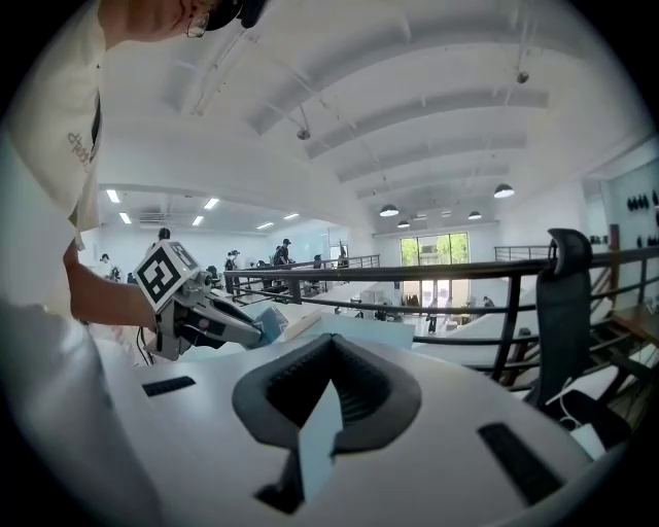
| pixel (310, 128) vs pixel (414, 208) nearer | pixel (310, 128) |
| more distant: pixel (269, 177) or pixel (466, 176) | pixel (466, 176) |
| measured depth of pixel (374, 123) (m) | 2.5 |
| camera-to-pixel (250, 220) distance (m) | 5.5 |
| pixel (215, 186) z-depth (m) | 2.0 |
| straight-line distance pixel (250, 220) to pixel (414, 208) (m) | 6.4 |
